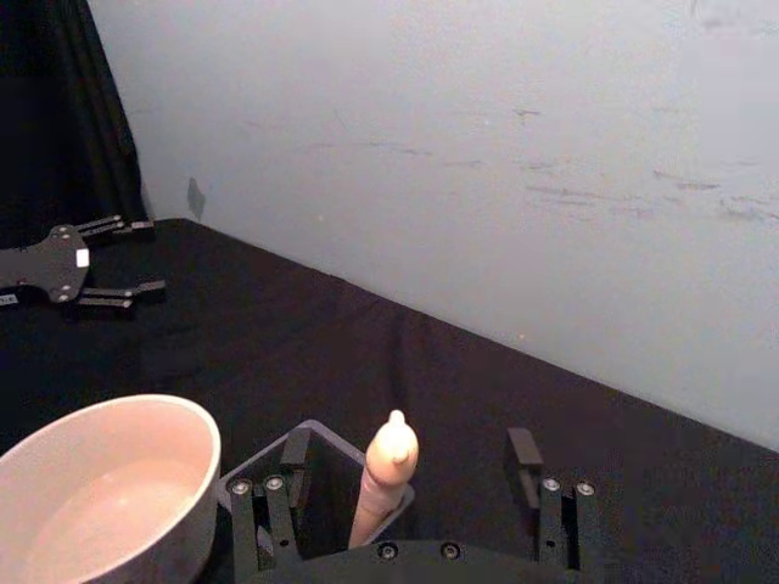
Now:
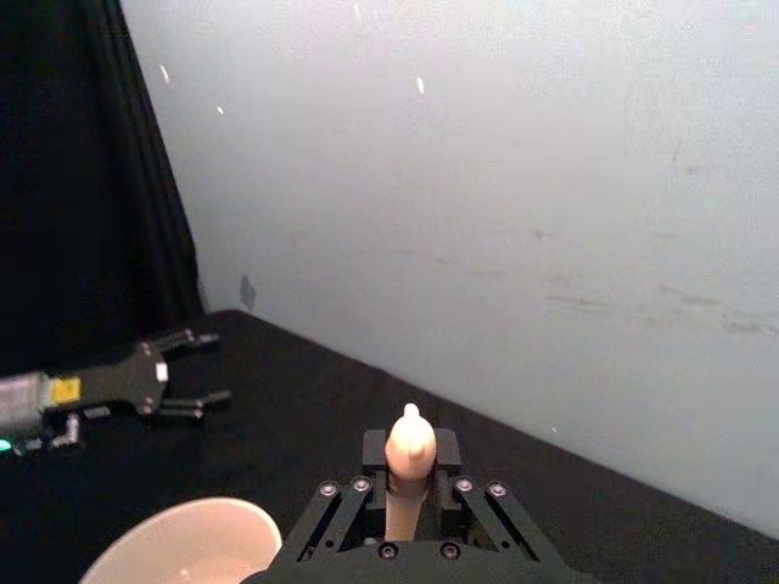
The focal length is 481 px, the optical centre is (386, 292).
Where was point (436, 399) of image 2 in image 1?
[400, 308]
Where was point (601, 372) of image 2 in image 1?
[579, 272]
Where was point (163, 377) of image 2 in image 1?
[84, 264]
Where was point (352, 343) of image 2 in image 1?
[309, 250]
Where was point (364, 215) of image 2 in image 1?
[324, 100]
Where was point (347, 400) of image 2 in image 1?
[302, 307]
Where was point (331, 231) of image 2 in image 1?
[287, 121]
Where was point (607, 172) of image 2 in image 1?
[609, 31]
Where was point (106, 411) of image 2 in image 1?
[12, 298]
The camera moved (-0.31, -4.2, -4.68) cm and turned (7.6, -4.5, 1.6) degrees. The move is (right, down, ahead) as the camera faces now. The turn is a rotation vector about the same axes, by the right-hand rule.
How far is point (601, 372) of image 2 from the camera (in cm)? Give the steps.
Match in image 1: (579, 272)
Lens distortion: small
With the camera's turn undone = (579, 272) rotated by (-7.6, 4.5, -1.6) degrees = (625, 330)
Disparity in y = 330 - 372 = -42 px
Pixels from centre = 330 - 292 = 38 px
Depth = (focal length · move down - pixels from centre · move ahead) / disparity = (481 · (-4.2) - 38 · (-4.68)) / (-42) = (-2020.2 - (-177.84)) / (-42) = -1842.36 / (-42) = 43.9 cm
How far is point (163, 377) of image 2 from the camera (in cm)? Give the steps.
Match in image 1: (84, 264)
Lens distortion: small
With the camera's turn undone = (84, 264) rotated by (-7.6, 4.5, -1.6) degrees = (134, 335)
Disparity in y = 335 - 377 = -42 px
Pixels from centre = 335 - 292 = 43 px
Depth = (focal length · move down - pixels from centre · move ahead) / disparity = (481 · (-4.2) - 43 · (-4.68)) / (-42) = (-2020.2 - (-201.24)) / (-42) = -1818.96 / (-42) = 43.3 cm
